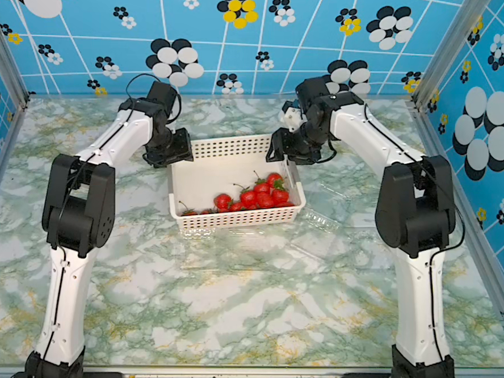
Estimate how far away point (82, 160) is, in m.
0.620
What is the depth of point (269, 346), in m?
0.806
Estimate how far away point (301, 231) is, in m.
0.963
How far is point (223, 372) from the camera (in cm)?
79.0
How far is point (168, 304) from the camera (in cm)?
85.9
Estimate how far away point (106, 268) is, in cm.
91.1
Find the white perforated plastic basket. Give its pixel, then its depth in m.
(227, 181), 1.046 m
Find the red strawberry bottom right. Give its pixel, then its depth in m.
(280, 197), 0.985 m
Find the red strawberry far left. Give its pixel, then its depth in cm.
(222, 201), 97.5 cm
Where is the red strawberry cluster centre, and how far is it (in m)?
(261, 196), 0.975 m
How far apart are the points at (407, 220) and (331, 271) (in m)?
0.350
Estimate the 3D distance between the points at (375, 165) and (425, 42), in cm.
63.7
